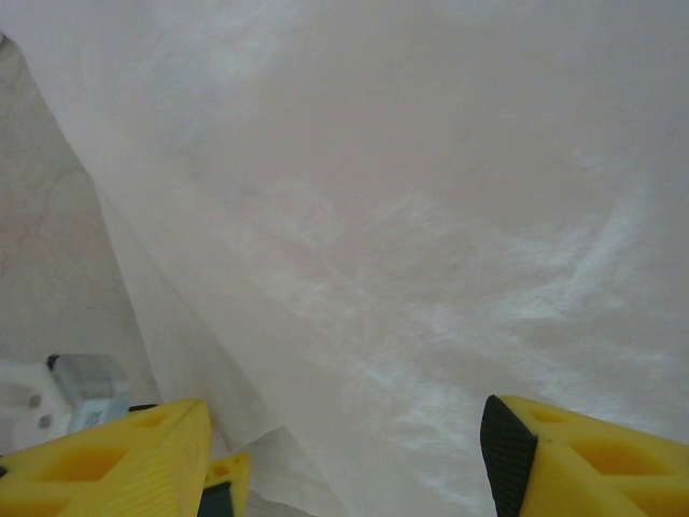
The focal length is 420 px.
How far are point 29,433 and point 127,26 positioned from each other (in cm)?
25.9

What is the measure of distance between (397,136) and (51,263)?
0.374 m

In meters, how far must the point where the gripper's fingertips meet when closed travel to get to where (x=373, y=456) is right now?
0.161

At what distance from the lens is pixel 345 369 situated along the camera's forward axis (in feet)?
0.771

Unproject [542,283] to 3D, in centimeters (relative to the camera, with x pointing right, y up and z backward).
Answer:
(8.4, -1.0, -17.4)

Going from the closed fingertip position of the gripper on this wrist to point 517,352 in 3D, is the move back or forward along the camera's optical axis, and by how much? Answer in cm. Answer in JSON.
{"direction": "forward", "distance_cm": 9.1}

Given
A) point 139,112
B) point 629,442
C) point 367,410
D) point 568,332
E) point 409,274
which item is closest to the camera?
point 629,442

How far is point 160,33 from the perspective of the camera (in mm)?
272

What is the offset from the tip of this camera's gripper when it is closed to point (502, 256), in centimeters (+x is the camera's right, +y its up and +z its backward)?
(6.8, 3.6, -8.8)

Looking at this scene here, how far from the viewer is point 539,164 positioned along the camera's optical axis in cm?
16.7

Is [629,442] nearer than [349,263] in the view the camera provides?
Yes

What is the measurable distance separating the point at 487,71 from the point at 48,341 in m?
0.473

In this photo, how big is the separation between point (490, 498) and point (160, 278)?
253 millimetres

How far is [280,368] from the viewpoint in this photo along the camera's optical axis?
0.856 ft

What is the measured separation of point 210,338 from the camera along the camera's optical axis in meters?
0.292

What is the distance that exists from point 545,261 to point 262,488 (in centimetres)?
23.8

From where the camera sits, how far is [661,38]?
0.142m

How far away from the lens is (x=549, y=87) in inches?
6.36

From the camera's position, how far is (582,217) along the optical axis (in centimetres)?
16.3

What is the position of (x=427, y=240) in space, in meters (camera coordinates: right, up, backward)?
(0.041, 0.009, -0.198)

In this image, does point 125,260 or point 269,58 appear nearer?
point 269,58

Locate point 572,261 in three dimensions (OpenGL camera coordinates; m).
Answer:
(0.092, 0.000, -0.167)

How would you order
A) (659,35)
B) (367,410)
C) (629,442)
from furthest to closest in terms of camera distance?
(367,410) > (659,35) > (629,442)

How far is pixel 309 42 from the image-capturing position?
21.4 cm

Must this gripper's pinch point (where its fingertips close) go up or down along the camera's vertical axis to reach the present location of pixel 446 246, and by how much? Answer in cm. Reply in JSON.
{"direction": "up", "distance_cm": 4.1}

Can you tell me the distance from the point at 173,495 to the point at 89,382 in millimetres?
144

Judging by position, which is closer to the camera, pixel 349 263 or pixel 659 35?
pixel 659 35
